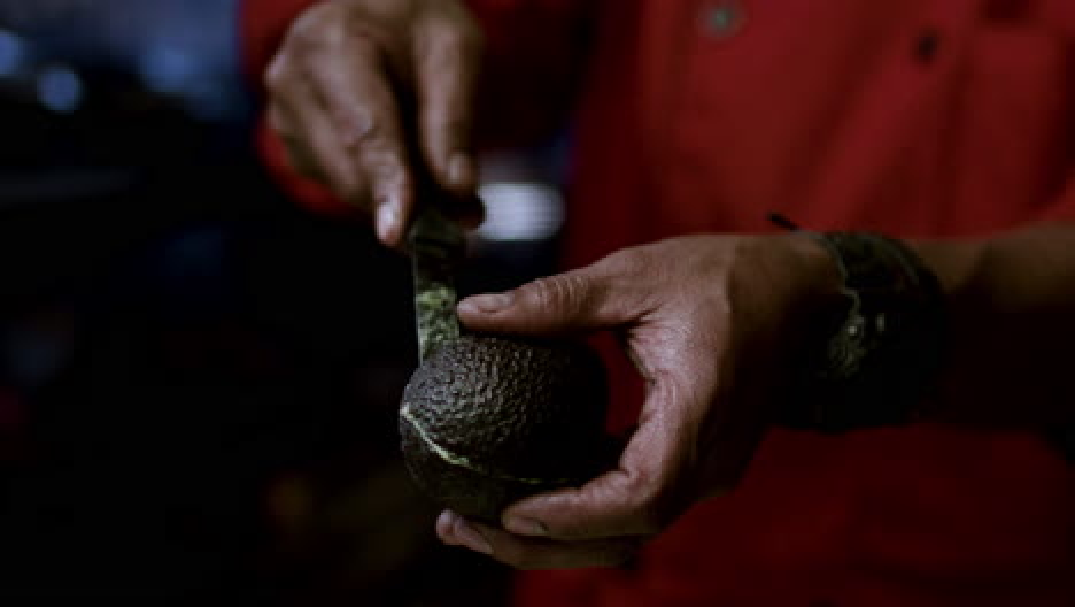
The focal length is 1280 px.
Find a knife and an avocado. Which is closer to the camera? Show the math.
Knife: at (435, 277), depth: about 48.8 cm
Avocado: at (504, 421), depth: about 41.1 cm
Compare the depths: 41.1 < 48.8
Answer: avocado
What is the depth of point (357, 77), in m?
0.525
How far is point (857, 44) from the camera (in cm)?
58.0
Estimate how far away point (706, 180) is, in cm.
62.0
